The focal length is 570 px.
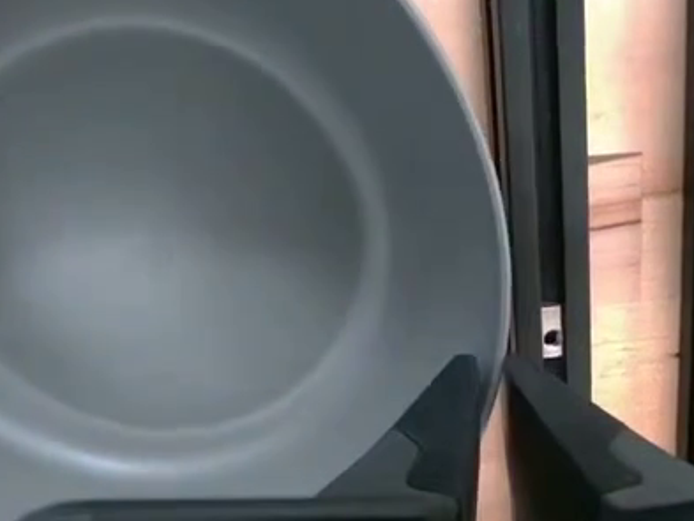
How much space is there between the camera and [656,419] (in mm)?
164

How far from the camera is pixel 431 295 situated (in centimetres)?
13.1

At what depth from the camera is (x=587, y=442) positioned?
65 millimetres

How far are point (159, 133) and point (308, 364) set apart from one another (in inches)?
2.70

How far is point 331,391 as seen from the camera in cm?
15.3

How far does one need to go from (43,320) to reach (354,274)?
3.17 inches

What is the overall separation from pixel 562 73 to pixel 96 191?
11.7 cm

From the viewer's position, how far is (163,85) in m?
0.145

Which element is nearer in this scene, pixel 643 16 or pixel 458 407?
pixel 458 407

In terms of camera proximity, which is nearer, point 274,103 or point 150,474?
point 274,103

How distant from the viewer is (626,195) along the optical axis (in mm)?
150

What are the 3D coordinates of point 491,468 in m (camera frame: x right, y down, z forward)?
(0.044, 0.064, 0.169)

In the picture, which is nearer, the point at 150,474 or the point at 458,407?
the point at 458,407

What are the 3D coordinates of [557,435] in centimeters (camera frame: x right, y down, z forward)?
(2.6, 2.2, 6.8)

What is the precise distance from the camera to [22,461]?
0.526 feet

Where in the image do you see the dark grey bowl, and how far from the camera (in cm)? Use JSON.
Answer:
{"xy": [131, 226], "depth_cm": 15.4}

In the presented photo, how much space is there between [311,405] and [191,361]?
34 millimetres

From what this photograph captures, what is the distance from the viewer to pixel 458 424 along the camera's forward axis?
73 millimetres
